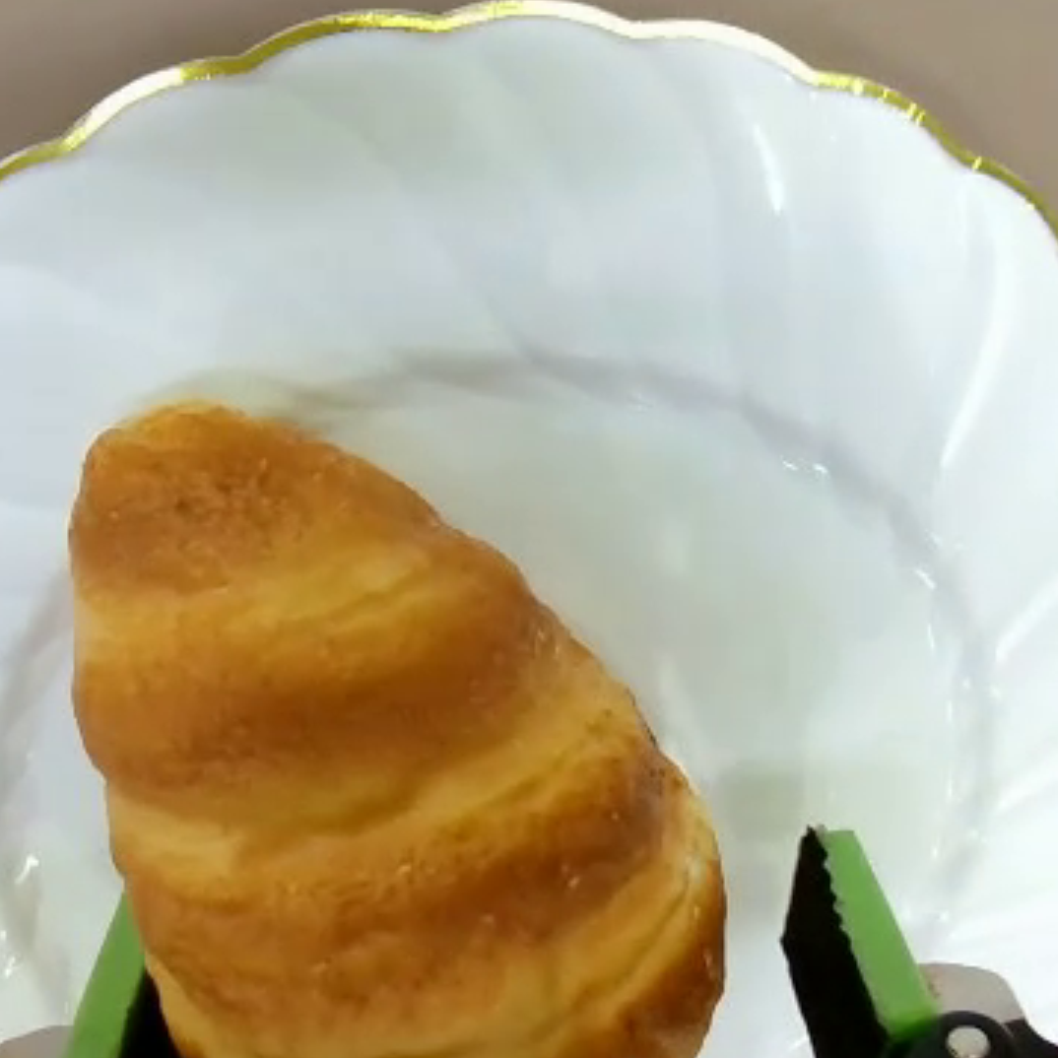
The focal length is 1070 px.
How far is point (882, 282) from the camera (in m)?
0.11
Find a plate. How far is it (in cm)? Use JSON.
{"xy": [938, 459], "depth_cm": 11.9}
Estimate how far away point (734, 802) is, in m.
0.14
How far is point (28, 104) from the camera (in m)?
0.11
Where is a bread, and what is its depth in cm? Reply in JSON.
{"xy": [391, 826], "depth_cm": 10.1}
